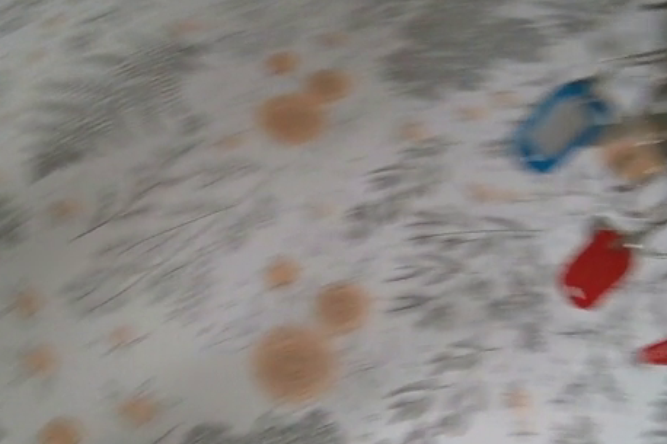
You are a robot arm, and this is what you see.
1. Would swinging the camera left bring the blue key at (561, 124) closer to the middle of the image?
no
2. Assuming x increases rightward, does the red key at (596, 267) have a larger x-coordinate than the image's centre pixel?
yes
